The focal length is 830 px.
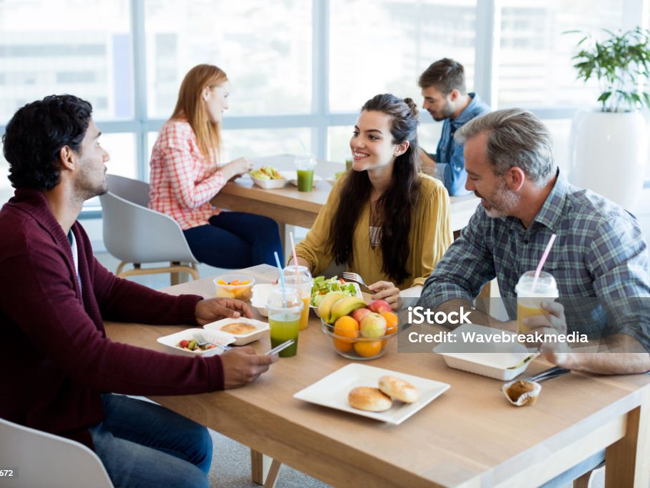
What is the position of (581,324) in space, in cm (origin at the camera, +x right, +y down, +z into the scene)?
(62, 19, 201)

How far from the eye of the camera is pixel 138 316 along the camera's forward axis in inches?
79.6

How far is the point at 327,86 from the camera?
593cm

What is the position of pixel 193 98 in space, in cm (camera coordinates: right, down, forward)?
(-61, -68, 384)

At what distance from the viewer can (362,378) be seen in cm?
164

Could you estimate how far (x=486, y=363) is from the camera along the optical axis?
1.66 meters

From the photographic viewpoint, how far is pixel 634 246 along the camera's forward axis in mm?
1923

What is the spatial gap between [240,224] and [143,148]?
6.46 feet

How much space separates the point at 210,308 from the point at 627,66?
4.93 meters

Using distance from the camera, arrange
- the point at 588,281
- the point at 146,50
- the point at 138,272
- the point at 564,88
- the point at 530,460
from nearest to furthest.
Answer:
1. the point at 530,460
2. the point at 588,281
3. the point at 138,272
4. the point at 146,50
5. the point at 564,88

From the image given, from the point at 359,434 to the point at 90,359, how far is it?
56 cm

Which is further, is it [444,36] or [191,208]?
[444,36]

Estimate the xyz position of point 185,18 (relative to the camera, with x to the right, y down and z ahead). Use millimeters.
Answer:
(-932, -1510, 5540)

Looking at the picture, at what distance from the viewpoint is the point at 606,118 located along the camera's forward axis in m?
5.86

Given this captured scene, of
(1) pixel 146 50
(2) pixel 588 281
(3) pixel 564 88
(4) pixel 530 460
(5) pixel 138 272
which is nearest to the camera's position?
(4) pixel 530 460

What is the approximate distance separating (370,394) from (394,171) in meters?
1.39

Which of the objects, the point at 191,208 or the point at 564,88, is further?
the point at 564,88

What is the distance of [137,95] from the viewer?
5.54 metres

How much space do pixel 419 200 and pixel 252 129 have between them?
10.8 ft

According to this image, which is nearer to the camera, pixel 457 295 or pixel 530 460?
pixel 530 460

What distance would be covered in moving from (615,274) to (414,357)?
51 centimetres

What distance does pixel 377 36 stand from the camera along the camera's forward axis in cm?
601

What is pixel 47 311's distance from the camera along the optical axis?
1.60 meters
